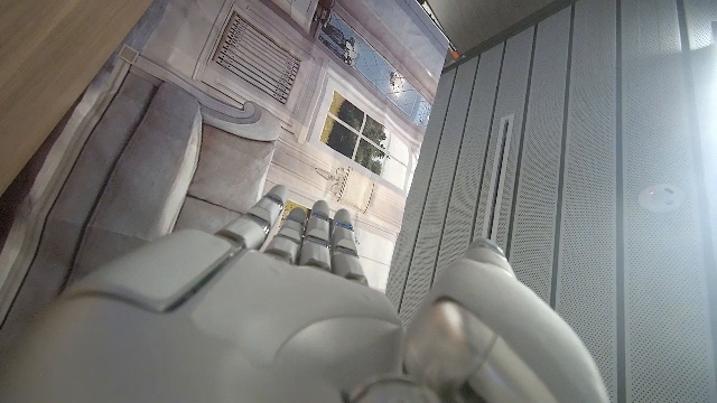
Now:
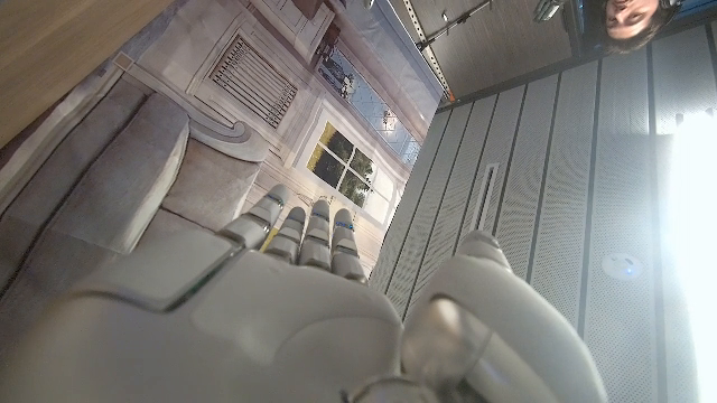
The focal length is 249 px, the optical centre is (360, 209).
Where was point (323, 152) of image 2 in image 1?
[334, 123]
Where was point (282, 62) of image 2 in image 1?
[282, 34]
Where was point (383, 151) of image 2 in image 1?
[394, 115]
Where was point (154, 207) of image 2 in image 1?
[181, 196]
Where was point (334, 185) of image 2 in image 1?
[349, 155]
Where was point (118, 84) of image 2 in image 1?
[127, 78]
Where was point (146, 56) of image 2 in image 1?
[149, 46]
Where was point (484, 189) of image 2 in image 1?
[501, 143]
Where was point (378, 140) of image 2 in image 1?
[387, 104]
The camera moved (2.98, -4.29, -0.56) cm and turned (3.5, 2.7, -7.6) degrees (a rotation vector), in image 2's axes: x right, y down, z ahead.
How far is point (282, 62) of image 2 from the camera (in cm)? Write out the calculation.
Match in image 1: (282, 34)
Lens distortion: small, but non-square pixels can throw off triangulation
Depth ~ 70.2 cm
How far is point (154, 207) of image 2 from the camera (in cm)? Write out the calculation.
Match in image 1: (181, 196)
Lens distortion: small
Without the rotation = (181, 196) rotated by (-3.5, -2.7, 7.6) degrees = (166, 186)
Parallax in y = 186 - 207 = -21 px
Pixels from centre = 186 - 209 = -23 px
Depth = (focal length * move down - pixels from centre * move ahead) / parallax = (249 * (-4.29) - (-23) * (-0.56)) / (-21) = (-1068.21 - 12.88) / (-21) = -1081.09 / (-21) = 51.5 cm
